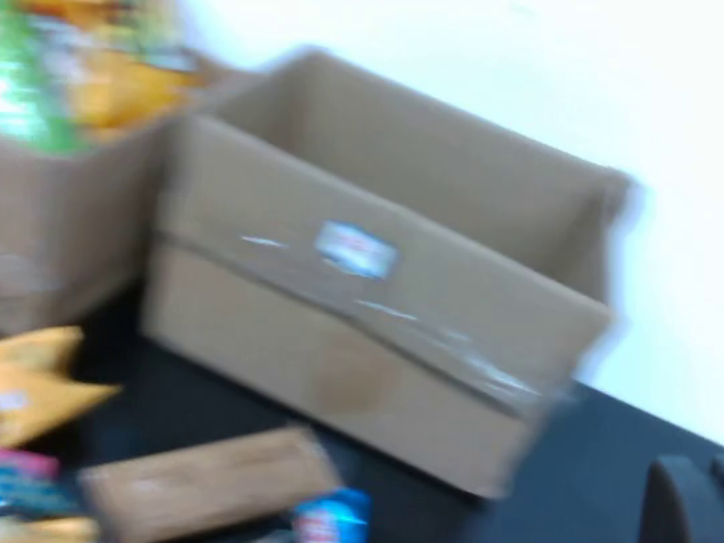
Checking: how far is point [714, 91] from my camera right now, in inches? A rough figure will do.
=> 22 inches
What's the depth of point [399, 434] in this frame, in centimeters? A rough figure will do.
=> 54 centimeters
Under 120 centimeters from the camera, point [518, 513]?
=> yes
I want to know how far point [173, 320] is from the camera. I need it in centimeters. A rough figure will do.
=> 56 centimeters
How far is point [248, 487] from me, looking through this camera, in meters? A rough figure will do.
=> 0.49 meters
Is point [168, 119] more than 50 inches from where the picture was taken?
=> no
